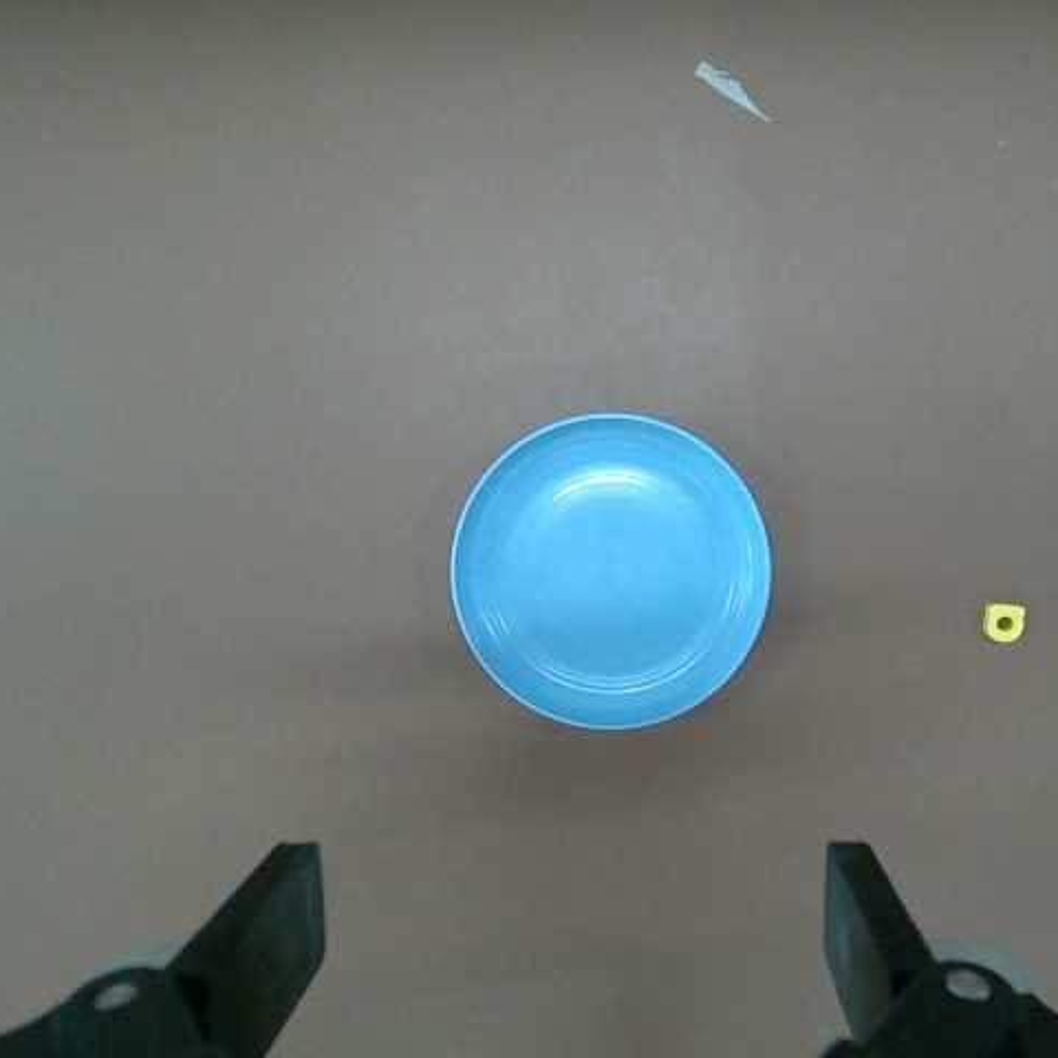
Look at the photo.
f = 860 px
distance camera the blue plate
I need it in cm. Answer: 54.6 cm.
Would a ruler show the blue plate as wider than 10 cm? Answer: Yes.
